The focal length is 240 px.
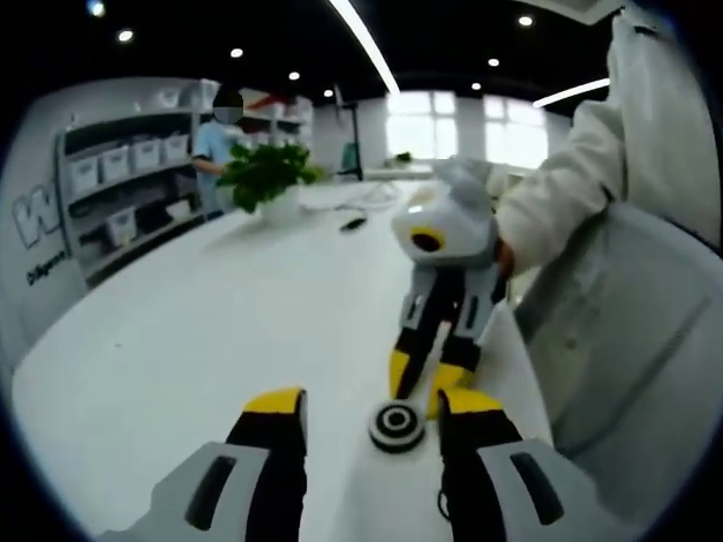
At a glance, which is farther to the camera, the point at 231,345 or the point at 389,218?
the point at 389,218

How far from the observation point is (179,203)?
192.7 cm

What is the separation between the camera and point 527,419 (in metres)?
0.146

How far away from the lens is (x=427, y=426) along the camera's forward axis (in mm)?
164

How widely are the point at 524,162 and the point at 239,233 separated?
17.174 ft

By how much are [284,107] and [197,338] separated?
4.236 m

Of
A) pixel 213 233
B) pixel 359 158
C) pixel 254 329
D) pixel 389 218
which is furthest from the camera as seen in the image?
pixel 359 158

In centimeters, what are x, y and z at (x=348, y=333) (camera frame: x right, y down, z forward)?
(-1.5, 7.3, 28.0)

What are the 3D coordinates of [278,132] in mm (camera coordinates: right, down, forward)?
(-1320, -2194, 3279)

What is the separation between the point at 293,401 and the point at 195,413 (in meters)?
0.178

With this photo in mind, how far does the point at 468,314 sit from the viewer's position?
174mm

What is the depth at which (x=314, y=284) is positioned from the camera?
0.396 m

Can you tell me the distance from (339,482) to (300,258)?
42.9 centimetres

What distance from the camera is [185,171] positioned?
2046 millimetres

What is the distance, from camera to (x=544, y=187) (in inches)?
8.08

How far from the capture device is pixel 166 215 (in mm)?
1771

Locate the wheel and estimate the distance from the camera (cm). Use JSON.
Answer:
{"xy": [397, 423], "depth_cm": 15.2}

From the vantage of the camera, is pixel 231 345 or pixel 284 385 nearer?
pixel 284 385
